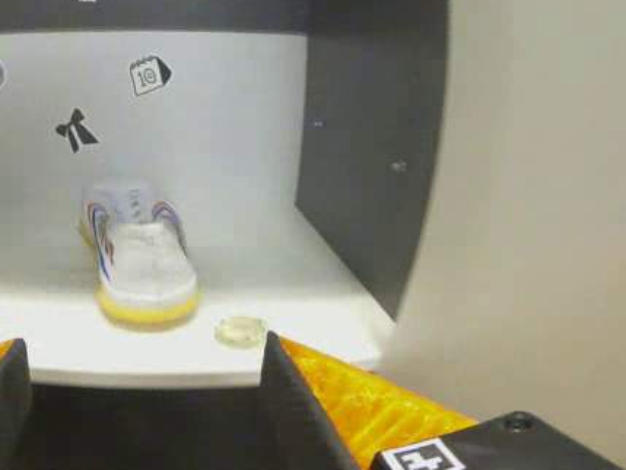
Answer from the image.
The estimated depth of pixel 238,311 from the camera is 30 cm.
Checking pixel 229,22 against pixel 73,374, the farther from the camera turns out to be pixel 229,22.
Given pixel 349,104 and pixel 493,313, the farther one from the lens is pixel 349,104.
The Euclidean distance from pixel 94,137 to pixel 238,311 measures 27 cm.
